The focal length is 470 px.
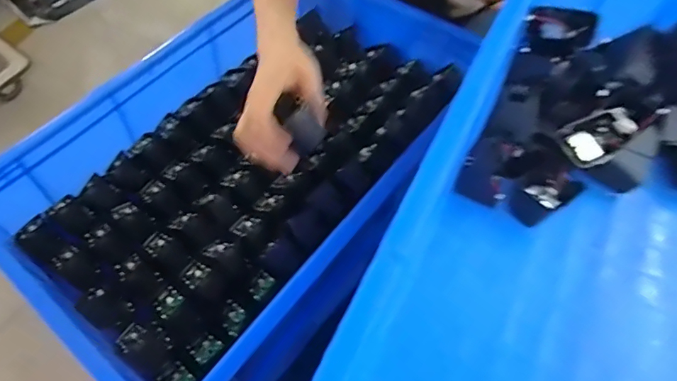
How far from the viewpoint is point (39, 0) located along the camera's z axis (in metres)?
1.67

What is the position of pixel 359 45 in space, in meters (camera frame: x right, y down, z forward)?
(0.032, -0.253, 0.820)

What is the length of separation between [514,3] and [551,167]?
6.33 inches

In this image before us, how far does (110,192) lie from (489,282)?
1.636ft

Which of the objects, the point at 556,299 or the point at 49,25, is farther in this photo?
the point at 49,25

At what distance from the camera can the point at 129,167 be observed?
0.63 m

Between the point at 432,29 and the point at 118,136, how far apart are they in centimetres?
51.4

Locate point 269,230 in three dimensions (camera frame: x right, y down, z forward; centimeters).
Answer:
(-8.9, 5.0, 57.6)

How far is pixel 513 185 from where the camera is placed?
18.95 inches

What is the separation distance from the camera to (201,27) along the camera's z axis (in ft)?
2.22

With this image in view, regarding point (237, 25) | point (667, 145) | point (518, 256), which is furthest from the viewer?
point (237, 25)

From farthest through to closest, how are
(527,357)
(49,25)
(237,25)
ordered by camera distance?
(49,25) → (237,25) → (527,357)

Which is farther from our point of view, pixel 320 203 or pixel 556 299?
pixel 320 203

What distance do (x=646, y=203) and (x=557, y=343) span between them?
0.18m

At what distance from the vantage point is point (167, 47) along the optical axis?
642mm

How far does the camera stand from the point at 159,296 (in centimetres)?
56.1

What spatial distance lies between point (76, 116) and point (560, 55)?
1.910ft

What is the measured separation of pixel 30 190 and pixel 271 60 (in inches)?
14.26

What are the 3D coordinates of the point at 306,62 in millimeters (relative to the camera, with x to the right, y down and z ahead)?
(-37, -139, 503)

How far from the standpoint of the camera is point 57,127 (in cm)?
55.4

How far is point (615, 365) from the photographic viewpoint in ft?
1.30

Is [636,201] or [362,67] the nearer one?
[636,201]

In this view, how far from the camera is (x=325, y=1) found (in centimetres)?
79.0
